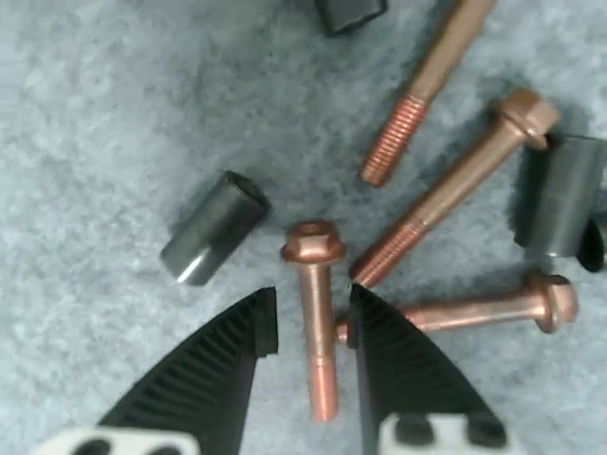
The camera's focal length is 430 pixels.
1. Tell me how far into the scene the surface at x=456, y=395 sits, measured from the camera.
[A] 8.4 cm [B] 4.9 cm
A
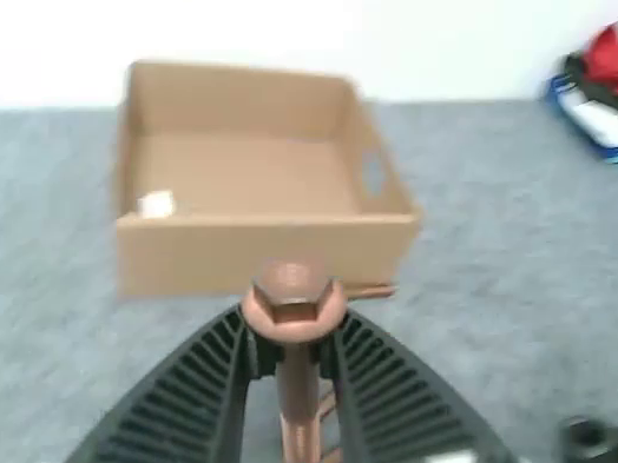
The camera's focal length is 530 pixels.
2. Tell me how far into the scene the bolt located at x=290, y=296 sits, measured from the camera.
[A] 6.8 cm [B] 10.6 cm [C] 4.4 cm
B
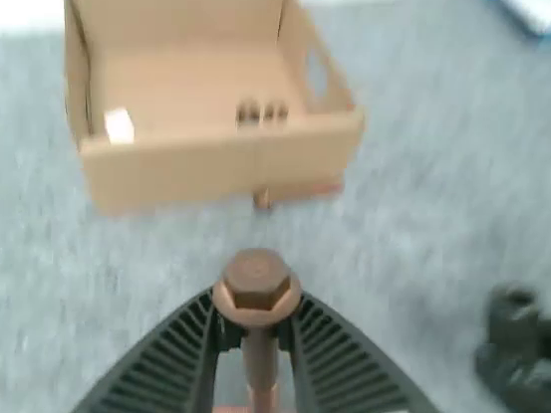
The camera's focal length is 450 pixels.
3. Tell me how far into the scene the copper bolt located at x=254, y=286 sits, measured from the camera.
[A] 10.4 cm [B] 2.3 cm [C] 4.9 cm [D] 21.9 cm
A
